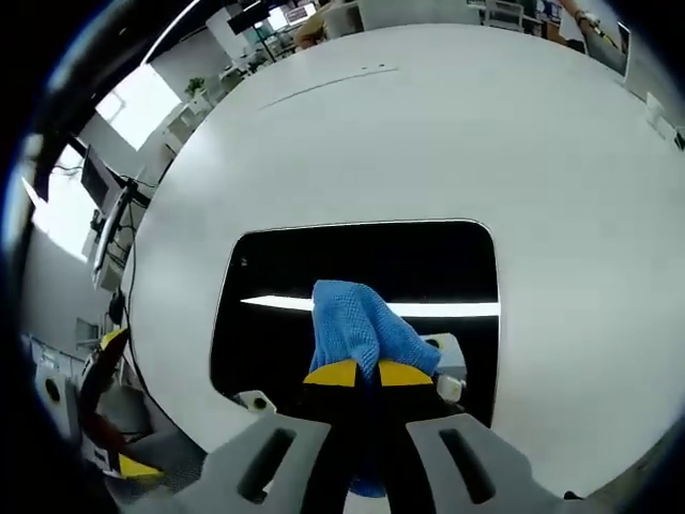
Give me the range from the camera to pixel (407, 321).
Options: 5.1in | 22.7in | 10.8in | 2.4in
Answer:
5.1in
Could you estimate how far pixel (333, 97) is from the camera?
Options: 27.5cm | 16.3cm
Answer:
27.5cm
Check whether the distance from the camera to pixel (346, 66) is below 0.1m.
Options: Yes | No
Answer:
No
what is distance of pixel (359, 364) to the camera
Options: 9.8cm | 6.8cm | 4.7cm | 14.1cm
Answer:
9.8cm
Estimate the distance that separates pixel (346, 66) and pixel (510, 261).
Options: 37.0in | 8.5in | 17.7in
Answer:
17.7in
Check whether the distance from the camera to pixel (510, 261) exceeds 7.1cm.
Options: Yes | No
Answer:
Yes
